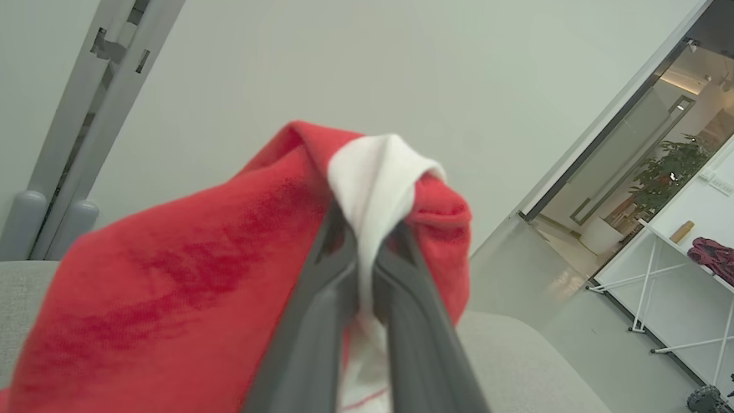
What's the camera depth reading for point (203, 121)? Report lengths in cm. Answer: 60.8
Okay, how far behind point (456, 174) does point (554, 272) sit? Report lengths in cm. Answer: 240.5
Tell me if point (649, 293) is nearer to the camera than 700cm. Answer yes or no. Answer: yes
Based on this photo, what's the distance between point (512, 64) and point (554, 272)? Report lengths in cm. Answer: 291.0
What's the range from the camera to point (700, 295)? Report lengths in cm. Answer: 293.2
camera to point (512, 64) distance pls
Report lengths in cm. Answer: 79.2
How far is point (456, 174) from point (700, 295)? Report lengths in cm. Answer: 304.2
